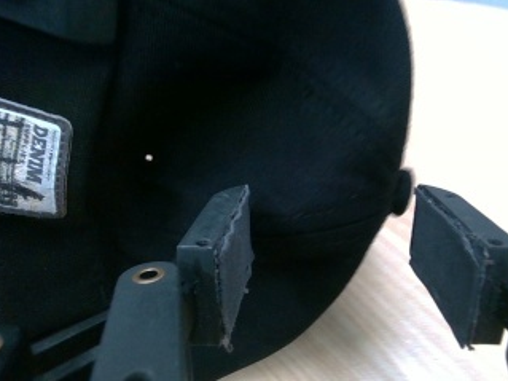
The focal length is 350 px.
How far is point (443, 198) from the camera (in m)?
0.09
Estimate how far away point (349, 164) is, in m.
0.12
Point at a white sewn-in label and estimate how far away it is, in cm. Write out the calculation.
Position in the image: (19, 136)
Endpoints: (10, 212), (19, 106)
Apparent size = √((19 − 10)² + (212 − 106)²) = 106 px
Real size ≈ 3.2 cm
Depth = focal length × real size / apparent size = 350 × 3.2 / 106 = 10.6 cm
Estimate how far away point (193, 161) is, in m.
0.13
